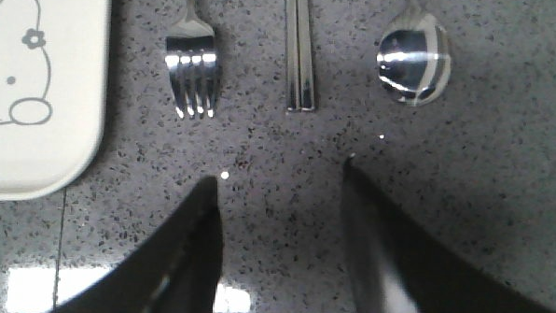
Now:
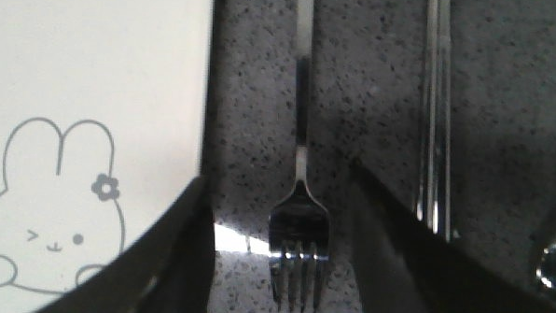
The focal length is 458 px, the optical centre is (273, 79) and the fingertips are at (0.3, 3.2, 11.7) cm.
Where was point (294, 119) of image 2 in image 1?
out of view
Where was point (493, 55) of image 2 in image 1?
out of view
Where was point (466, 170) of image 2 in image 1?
[323, 1]
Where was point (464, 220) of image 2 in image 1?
[323, 37]
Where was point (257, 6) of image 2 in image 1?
out of view
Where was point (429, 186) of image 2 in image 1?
[294, 11]
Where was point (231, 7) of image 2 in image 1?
out of view
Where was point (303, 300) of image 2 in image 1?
[202, 106]
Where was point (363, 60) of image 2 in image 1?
out of view
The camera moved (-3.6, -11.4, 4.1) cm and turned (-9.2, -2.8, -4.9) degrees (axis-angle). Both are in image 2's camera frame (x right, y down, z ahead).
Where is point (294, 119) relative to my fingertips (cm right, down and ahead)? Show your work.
In image 1: out of view, so can't triangulate
Depth: about 19.6 cm
Right of the camera = (x - centre x) * depth / focal length = (294 - 273) * 19.6 / 458 = 0.9 cm
Down from the camera = (y - centre y) * depth / focal length = (119 - 79) * 19.6 / 458 = 1.7 cm
Offset = (right, down, depth) - fingertips = (0.9, 1.7, 19.6) - (0.3, 3.2, 11.7) = (0.6, -1.5, 7.9) cm
Between the fingers? no
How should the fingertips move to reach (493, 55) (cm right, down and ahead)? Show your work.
In image 1: out of view, so can't triangulate
Depth: about 19.5 cm
Right of the camera = (x - centre x) * depth / focal length = (493 - 273) * 19.5 / 458 = 9.4 cm
Down from the camera = (y - centre y) * depth / focal length = (55 - 79) * 19.5 / 458 = -1.0 cm
Offset = (right, down, depth) - fingertips = (9.4, -1.0, 19.5) - (0.3, 3.2, 11.7) = (9.1, -4.2, 7.8) cm
Between the fingers? no
